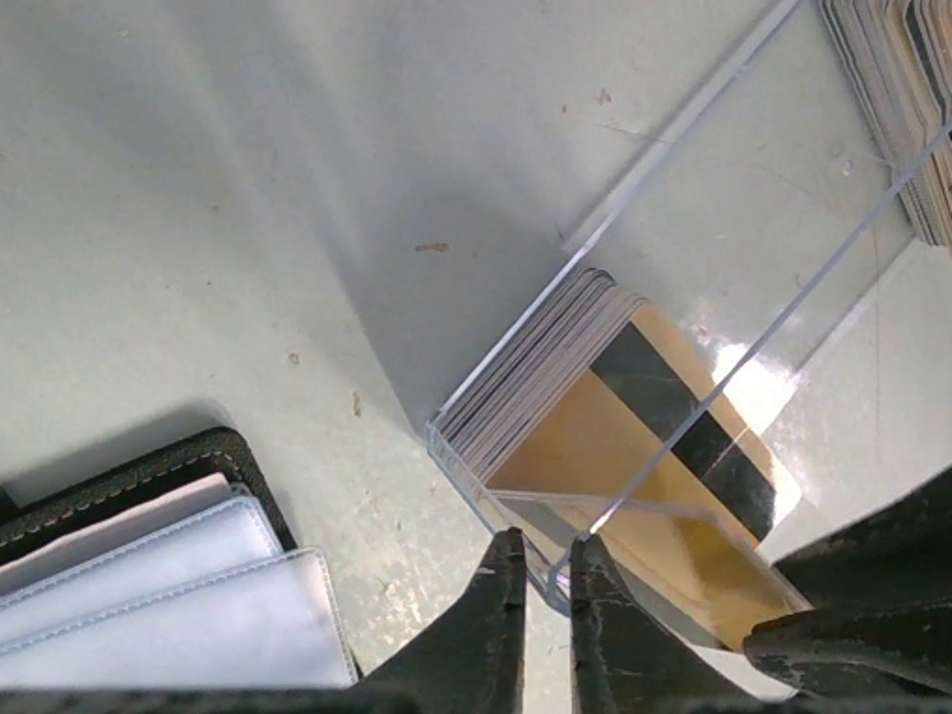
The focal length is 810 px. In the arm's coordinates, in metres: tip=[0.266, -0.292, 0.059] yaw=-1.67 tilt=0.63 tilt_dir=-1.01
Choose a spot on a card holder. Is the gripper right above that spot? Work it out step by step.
Card holder: at (139, 581)
Spot straight below the gripper: (503, 501)
Error right in the picture ≈ -0.069 m
Error up in the picture ≈ -0.010 m
Picture right, in the arm's axes = (cos(yaw), sin(yaw)) = (cos(-1.67), sin(-1.67)) = (-0.099, -0.995)
Picture up, in the arm's axes = (-sin(yaw), cos(yaw)) = (0.995, -0.099)
Move = error right × picture right + error up × picture up = -0.069 × (-0.099, -0.995) + (-0.010) × (0.995, -0.099) = (-0.003, 0.070) m
New position = tip + move = (0.266, -0.292) + (-0.003, 0.070) = (0.263, -0.222) m
Distance to move = √((-0.003)² + 0.070²) = 0.070 m
Lined up (within 0.02 m)? 0.070 ≥ 0.02, so no
